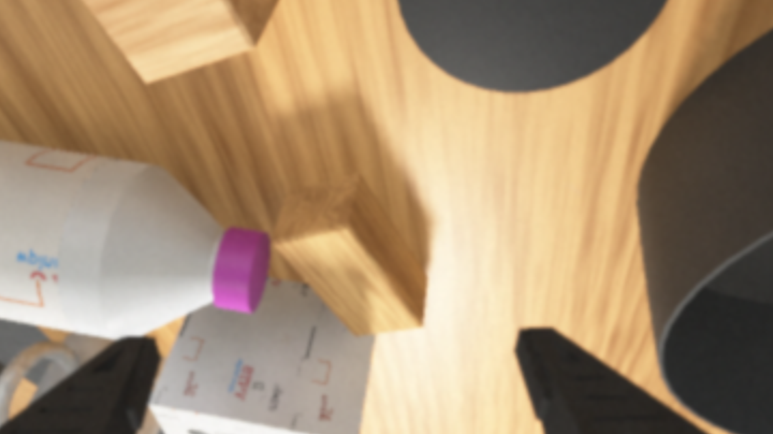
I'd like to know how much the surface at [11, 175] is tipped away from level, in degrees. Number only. 90
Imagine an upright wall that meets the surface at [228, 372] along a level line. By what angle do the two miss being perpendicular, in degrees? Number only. 90
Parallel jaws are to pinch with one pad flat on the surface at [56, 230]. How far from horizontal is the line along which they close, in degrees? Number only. 31
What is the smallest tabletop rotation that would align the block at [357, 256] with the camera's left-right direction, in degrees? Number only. 64
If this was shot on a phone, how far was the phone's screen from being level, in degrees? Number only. 48
